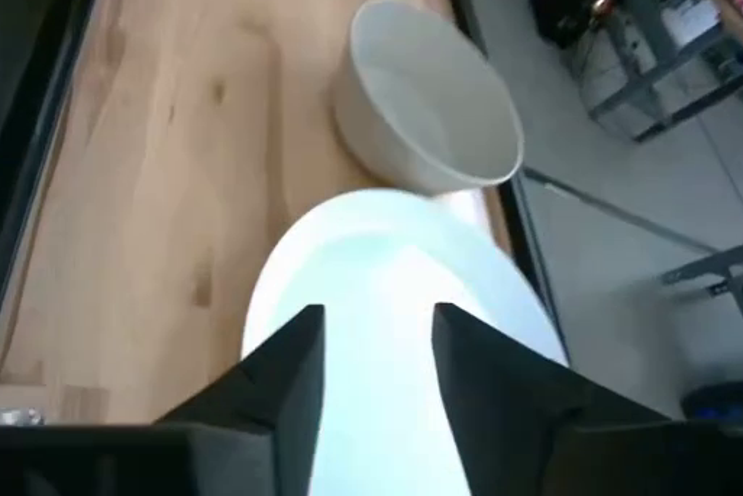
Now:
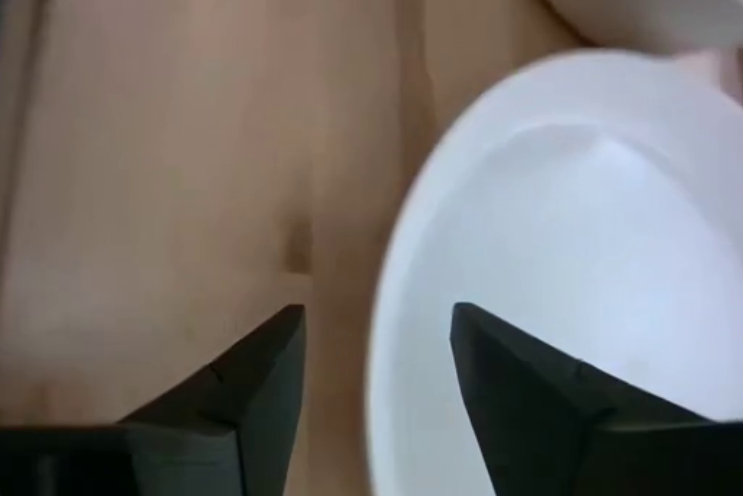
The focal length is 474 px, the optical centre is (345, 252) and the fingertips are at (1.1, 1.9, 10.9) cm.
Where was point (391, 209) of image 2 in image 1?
[260, 272]
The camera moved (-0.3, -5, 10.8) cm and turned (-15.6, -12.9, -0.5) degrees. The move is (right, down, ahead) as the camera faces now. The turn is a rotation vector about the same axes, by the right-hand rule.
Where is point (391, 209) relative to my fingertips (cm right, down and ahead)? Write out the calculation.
Same point in image 1: (260, 272)
Lens distortion: small
With the camera's turn undone = (260, 272) rotated by (15.6, 12.9, 0.5) degrees = (368, 141)
Disparity in y = 141 - 209 = -68 px
Pixels from centre = 141 - 252 = -111 px
Depth = (focal length · move down - pixels from centre · move ahead) / disparity = (474 · (-5) - (-111) · 10.8) / (-68) = (-2370 - (-1198.8)) / (-68) = -1171.2 / (-68) = 17.2 cm
Right of the camera = (x - centre x) · depth / focal length = (391 - 345) · 17.2 / 474 = 1.7 cm
Down from the camera = (y - centre y) · depth / focal length = (209 - 252) · 17.2 / 474 = -1.6 cm
From the fingertips = (right, down, depth) - fingertips = (1.7, -1.6, 17.2) - (1.1, 1.9, 10.9) = (0.6, -3.5, 6.3) cm
Between the fingers? no
